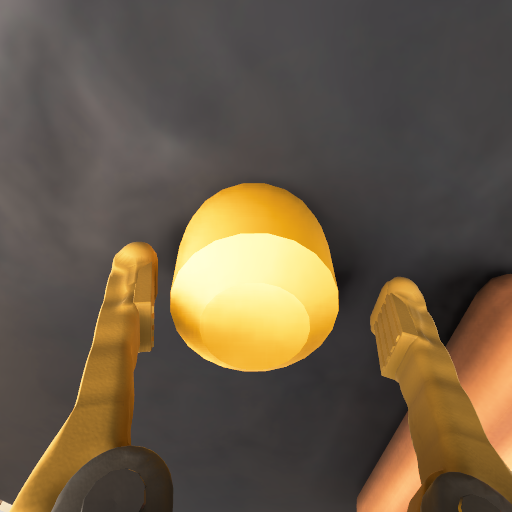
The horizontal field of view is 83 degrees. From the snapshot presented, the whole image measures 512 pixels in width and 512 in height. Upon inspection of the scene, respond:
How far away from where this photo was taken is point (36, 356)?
0.582 feet

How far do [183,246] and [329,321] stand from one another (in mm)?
60

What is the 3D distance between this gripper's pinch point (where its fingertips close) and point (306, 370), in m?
0.082

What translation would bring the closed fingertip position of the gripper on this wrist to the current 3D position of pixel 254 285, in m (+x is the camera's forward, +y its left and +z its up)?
(-0.049, 0.007, 0.005)

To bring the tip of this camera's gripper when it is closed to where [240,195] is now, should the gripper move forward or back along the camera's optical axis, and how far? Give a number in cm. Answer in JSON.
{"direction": "back", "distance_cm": 2.0}

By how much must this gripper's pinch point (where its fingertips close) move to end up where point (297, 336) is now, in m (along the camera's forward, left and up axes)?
(-0.040, -0.007, -0.013)

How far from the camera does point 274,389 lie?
7.57 inches

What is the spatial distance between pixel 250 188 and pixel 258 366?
0.071 m

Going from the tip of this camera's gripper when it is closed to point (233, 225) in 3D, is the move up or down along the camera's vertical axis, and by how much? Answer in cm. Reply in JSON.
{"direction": "up", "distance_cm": 2.4}

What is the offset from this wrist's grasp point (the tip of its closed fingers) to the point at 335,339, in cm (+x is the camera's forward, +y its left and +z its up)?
(3.9, -4.2, -3.7)

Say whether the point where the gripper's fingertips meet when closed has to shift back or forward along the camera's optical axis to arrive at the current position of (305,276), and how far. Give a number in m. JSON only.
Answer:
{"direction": "back", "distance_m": 0.045}

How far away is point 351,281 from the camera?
0.156 metres

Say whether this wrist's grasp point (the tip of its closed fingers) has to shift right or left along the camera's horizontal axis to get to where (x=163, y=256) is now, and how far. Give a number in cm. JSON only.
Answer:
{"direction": "left", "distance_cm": 5.4}

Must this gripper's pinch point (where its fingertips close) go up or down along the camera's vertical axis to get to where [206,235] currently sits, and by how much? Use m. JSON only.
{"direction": "up", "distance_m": 0.021}

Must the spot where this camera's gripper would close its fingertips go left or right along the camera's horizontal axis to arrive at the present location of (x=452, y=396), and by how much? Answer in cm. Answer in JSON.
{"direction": "right", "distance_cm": 4.8}

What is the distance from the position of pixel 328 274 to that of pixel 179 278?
49 millimetres

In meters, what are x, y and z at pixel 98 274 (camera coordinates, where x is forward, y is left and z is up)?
(0.152, 0.083, -0.010)

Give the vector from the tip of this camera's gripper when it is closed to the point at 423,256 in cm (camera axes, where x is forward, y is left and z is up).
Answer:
(1.5, -8.1, 1.4)

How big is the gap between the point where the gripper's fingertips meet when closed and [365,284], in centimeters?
5.8

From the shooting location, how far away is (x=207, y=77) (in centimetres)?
11.4
